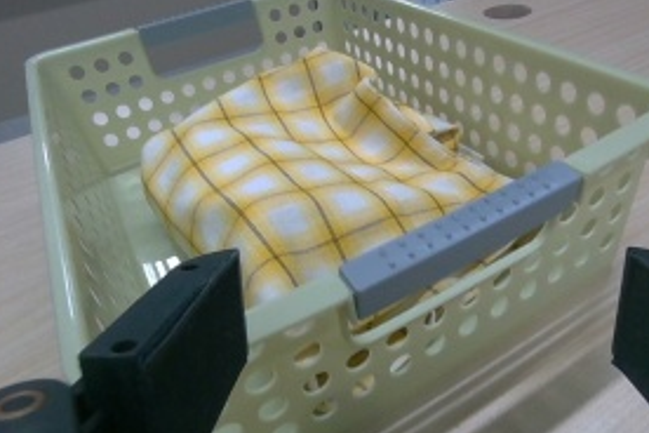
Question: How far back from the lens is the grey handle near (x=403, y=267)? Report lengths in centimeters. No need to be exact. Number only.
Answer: 13

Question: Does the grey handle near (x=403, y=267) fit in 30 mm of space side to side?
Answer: Yes

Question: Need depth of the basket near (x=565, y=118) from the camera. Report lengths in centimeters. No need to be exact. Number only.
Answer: 23

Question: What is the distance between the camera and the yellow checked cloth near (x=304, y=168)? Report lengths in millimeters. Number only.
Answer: 242

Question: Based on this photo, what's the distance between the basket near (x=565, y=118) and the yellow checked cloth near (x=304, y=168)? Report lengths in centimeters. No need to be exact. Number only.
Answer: 12

